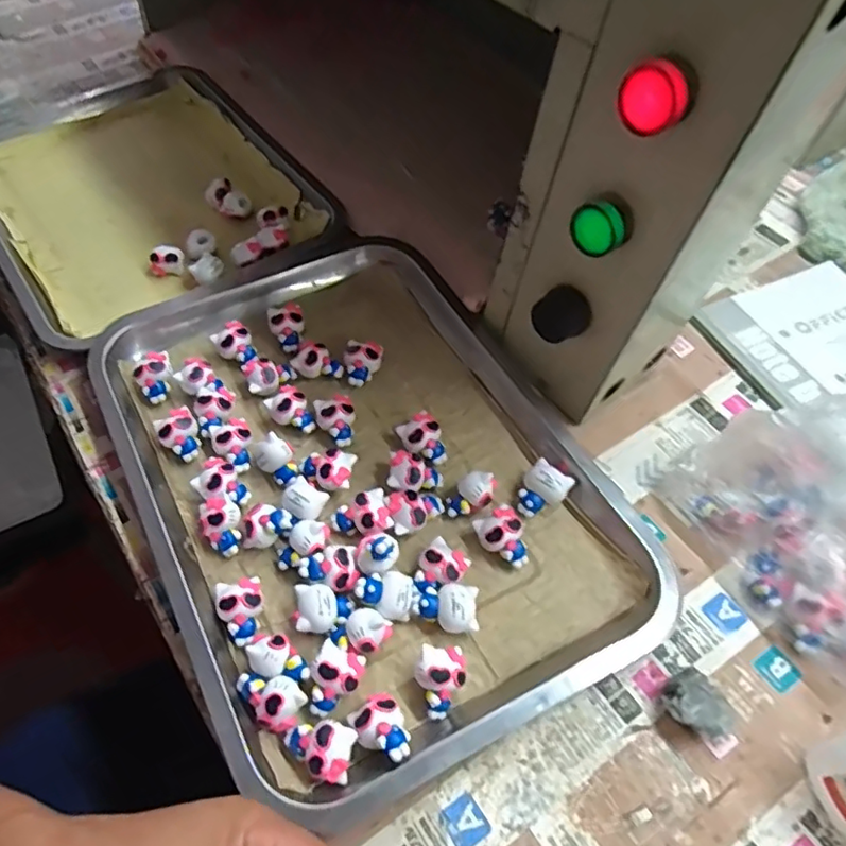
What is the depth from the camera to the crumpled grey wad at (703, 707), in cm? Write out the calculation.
Edge pixels: (670, 678), (725, 735)
Real span parallel to the image plane ≈ 4.1 cm
Apparent span = √((725 − 670)² + (735 − 678)²) = 79 px
Focal length ≈ 630 px
Depth = focal length × real span ÷ apparent span = 630 × 4.1 ÷ 79 = 32.7 cm
